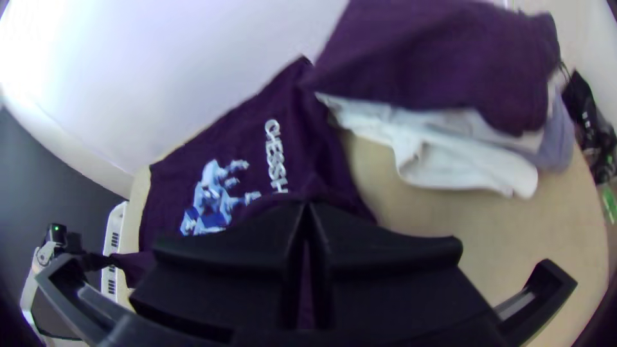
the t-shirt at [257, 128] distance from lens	40.3 cm
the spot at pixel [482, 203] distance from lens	17.8 cm
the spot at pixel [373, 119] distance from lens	26.7 cm
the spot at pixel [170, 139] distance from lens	77.3 cm
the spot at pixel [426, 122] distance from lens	20.1 cm
